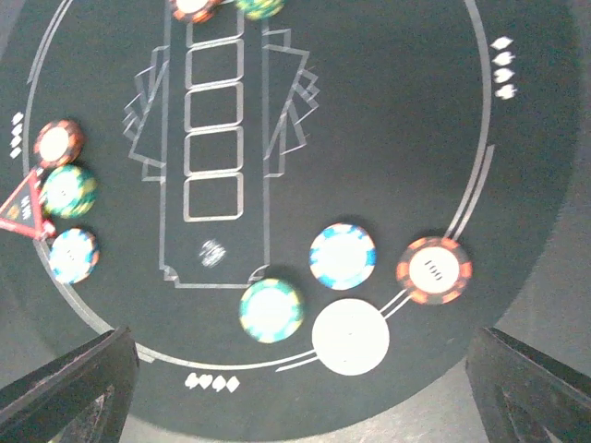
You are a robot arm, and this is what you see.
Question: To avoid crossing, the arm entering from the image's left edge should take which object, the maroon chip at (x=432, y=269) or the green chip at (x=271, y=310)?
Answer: The green chip.

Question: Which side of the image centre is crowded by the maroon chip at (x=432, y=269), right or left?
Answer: Right.

